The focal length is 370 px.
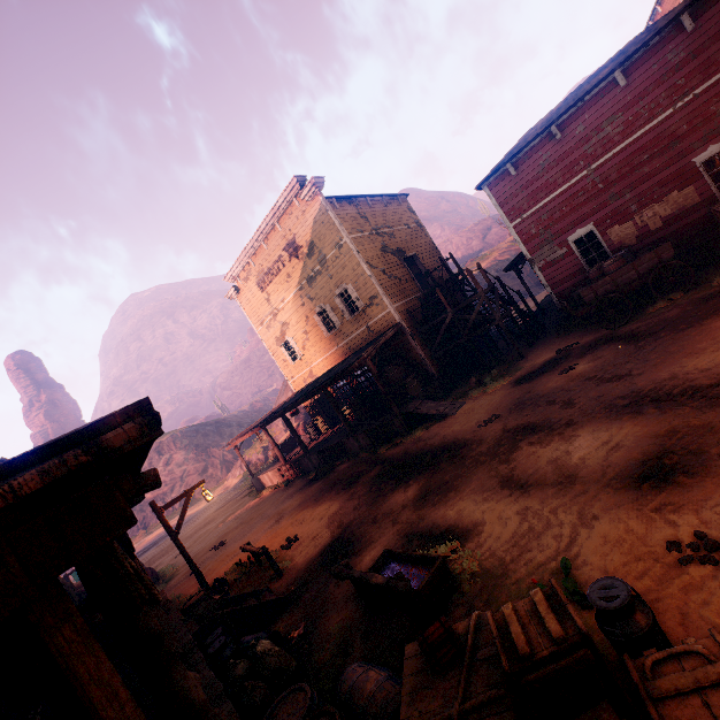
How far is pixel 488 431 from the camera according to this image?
10261 mm

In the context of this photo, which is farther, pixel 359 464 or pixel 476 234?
pixel 476 234

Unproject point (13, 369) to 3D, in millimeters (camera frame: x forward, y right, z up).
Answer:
(74478, -69660, -1989)

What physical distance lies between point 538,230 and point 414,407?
8697 mm

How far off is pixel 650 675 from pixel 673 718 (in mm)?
249

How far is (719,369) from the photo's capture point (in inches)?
257

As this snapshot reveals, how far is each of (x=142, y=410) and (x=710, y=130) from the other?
16744mm

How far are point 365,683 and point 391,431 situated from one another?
11.5 m

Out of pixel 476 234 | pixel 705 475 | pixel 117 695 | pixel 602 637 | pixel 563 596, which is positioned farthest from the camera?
pixel 476 234

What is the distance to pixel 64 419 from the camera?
74.4 m

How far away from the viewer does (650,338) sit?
380 inches

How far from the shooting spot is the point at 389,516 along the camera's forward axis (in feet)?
29.2

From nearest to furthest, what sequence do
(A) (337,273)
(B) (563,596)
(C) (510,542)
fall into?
(B) (563,596), (C) (510,542), (A) (337,273)

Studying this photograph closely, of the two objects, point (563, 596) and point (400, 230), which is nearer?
point (563, 596)

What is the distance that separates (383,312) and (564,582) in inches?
584

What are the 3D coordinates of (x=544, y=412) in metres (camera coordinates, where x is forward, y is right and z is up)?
(9.23, 4.66, -1.32)

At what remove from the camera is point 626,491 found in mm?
5132

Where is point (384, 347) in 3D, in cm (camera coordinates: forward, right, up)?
(1881, 128, 61)

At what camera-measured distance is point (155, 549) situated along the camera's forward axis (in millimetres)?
27364

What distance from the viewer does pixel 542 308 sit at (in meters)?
19.4

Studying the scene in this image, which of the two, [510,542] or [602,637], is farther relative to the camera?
[510,542]

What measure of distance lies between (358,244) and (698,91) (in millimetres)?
12662

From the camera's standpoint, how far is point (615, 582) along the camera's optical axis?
122 inches
